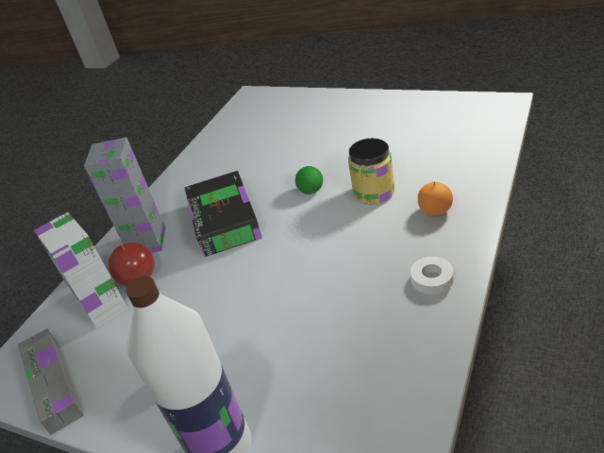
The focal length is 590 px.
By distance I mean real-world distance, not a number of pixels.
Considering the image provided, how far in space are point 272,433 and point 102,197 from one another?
0.529 meters

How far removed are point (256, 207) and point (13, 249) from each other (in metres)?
1.575

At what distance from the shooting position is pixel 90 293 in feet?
3.191

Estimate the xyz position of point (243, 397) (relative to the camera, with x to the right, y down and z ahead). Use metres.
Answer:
(-0.084, 0.248, 0.848)

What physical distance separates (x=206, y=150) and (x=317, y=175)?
367mm

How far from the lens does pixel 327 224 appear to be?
111.6 centimetres

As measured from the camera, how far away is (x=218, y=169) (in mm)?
1336

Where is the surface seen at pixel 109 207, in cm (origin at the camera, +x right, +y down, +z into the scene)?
(-35.2, -3.5, 106.8)

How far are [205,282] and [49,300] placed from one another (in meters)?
0.302

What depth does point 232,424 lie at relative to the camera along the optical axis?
728mm

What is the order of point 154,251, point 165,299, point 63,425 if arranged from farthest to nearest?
point 154,251
point 63,425
point 165,299

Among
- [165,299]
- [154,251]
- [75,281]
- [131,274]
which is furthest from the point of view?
[154,251]

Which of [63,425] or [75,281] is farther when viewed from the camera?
[75,281]

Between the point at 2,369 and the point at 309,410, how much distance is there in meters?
0.536

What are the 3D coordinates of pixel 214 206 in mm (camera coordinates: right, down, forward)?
(-170, -40, 1140)

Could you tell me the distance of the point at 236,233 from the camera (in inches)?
43.08

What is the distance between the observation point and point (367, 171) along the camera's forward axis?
42.60 inches

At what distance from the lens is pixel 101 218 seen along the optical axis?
2.410m

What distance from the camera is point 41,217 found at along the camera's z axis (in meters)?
2.498

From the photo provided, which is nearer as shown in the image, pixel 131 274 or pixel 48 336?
pixel 48 336

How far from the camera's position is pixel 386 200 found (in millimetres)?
1139

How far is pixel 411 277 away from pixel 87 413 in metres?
0.544

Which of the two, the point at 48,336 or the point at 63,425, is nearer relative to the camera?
the point at 63,425
